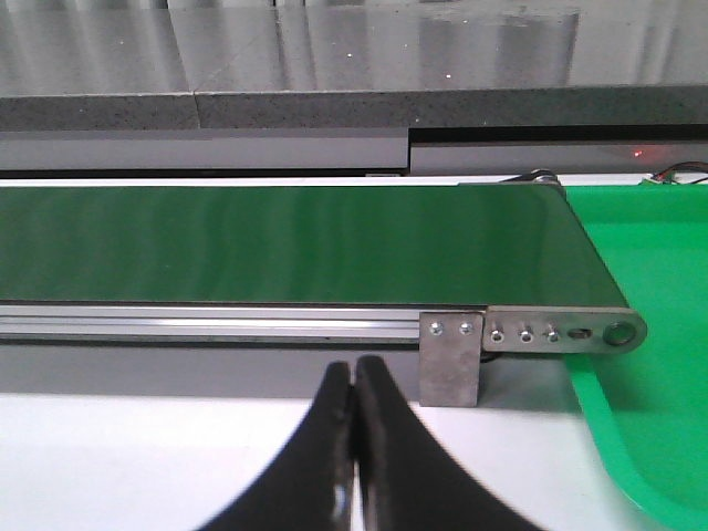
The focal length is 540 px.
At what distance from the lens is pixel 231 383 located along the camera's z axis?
34.5 cm

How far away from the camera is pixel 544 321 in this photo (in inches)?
11.12

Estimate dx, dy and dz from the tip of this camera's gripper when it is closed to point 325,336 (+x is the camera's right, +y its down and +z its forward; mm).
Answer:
(-17, 15, 186)

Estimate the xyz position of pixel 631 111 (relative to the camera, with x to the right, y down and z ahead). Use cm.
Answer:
(27.5, -13.9, 53.9)

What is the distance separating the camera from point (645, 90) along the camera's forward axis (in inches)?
20.77

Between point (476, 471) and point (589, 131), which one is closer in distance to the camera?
point (476, 471)

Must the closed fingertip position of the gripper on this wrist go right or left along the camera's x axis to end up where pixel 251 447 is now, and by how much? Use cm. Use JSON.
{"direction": "left", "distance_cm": 5.7}

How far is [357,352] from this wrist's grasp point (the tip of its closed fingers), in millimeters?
251

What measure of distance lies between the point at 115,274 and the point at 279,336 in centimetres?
10.7

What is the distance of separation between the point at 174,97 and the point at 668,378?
0.497 metres

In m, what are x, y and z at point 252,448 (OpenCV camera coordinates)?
(-0.054, 0.108, 0.301)

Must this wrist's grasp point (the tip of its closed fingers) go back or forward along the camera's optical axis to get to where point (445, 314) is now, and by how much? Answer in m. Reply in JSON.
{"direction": "forward", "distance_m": 0.171}

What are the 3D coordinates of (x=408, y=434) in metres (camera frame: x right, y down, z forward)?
(0.009, 0.027, 0.082)

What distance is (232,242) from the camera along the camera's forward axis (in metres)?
0.352

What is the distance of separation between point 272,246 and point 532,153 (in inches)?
14.14

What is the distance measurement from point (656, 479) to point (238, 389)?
23.3 cm

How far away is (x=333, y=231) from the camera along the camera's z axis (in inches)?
14.17

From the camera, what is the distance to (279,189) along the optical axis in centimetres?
41.7

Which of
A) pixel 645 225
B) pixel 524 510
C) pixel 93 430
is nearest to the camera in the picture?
pixel 524 510

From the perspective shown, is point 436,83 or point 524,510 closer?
point 524,510

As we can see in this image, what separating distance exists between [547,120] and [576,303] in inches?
12.54

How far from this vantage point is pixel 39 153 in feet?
2.021

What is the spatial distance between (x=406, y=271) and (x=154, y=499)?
178mm

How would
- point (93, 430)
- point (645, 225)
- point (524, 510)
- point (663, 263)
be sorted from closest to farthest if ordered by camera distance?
point (524, 510), point (93, 430), point (663, 263), point (645, 225)

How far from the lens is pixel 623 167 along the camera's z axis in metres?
0.590

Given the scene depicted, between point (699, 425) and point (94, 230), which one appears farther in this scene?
point (94, 230)

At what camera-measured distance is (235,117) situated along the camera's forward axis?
56.9 centimetres
